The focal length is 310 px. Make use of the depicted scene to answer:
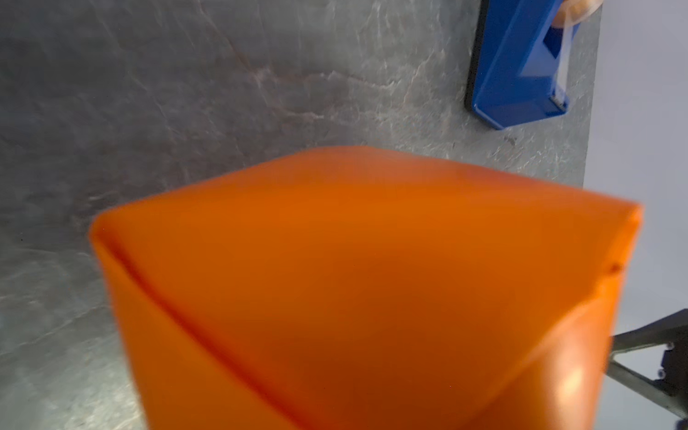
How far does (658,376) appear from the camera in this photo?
186mm

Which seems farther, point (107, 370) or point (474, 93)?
point (474, 93)

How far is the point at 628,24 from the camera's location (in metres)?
0.441

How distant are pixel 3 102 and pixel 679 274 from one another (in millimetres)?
741

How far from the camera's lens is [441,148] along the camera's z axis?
25.9cm

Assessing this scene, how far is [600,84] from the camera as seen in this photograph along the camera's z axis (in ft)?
1.528

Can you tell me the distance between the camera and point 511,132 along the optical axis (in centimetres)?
32.5

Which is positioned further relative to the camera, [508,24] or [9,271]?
[508,24]

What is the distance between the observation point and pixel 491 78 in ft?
0.829

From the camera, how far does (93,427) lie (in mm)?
143

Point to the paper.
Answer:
[356, 321]

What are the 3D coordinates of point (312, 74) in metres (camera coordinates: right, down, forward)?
(-0.017, -0.074, 0.185)

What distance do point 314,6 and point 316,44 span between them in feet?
0.058

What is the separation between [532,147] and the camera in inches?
14.18

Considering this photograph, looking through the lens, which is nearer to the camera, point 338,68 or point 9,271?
point 9,271

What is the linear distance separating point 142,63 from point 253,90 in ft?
0.150

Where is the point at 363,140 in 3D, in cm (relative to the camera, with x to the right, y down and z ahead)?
(1.4, -4.6, 21.1)

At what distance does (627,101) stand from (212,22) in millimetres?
584
